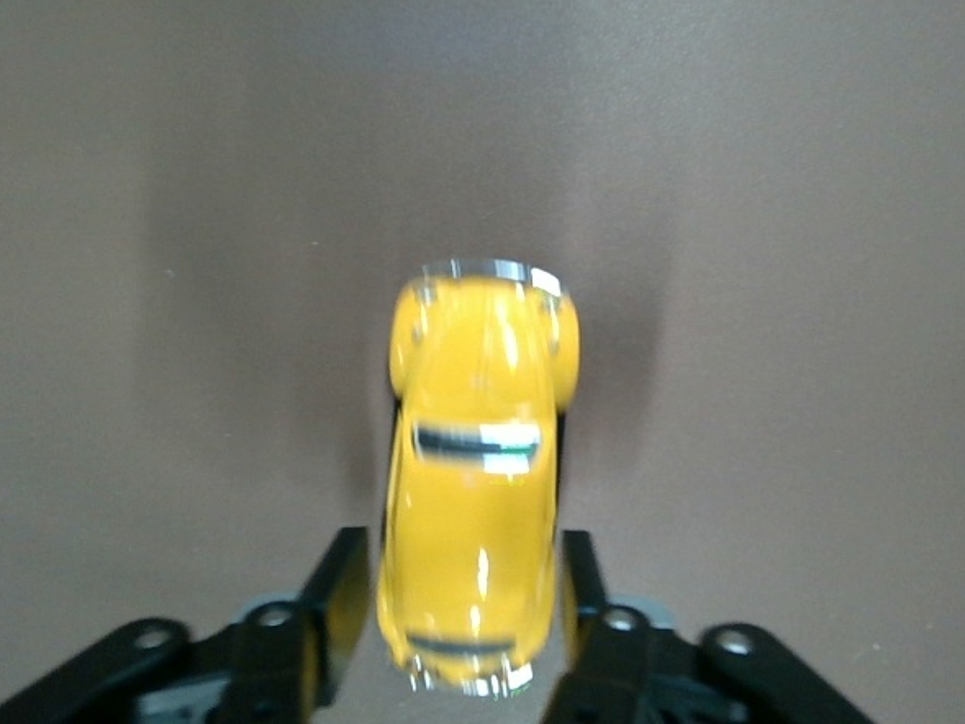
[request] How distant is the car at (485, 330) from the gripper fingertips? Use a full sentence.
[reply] The straight-line distance between the gripper tips and the car at (485, 330) is 6.8 centimetres.
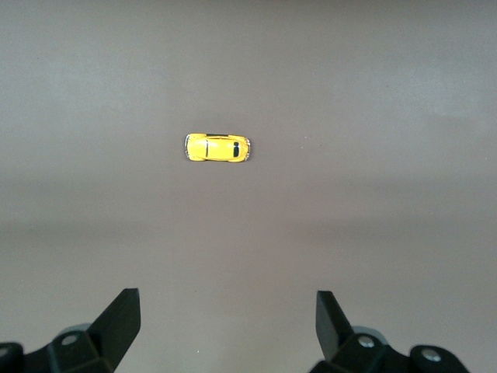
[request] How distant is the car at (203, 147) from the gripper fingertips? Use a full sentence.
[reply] The straight-line distance between the gripper tips and the car at (203, 147) is 37.3 centimetres.
